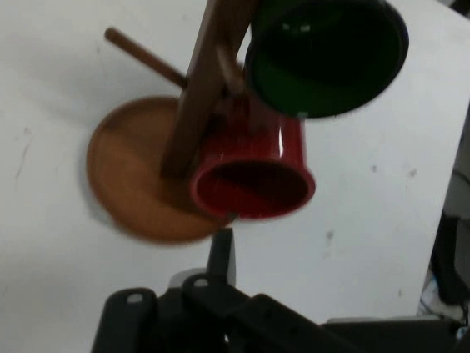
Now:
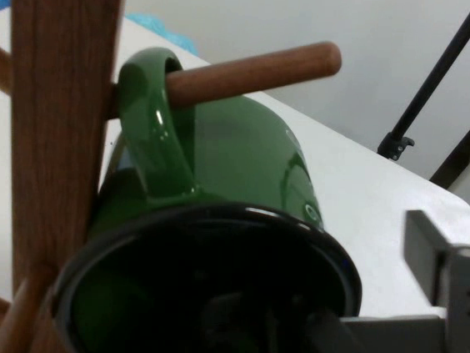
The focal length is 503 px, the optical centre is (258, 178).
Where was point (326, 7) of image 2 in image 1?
out of view
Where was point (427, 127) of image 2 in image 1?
out of view
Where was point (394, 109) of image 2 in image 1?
out of view
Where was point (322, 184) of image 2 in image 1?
hidden
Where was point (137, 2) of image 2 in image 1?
out of view
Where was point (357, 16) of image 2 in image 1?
out of view
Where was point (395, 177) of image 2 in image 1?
[419, 3]
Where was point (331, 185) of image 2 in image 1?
hidden
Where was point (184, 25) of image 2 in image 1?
out of view
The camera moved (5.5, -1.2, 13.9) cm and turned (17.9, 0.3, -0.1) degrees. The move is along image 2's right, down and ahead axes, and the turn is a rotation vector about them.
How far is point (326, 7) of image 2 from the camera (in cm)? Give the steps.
Same point in image 1: out of view, so can't triangulate
Depth by eye ≈ 89.3 cm
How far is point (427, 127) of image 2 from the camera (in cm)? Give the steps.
Same point in image 1: out of view, so can't triangulate
Depth by eye ≈ 100.9 cm
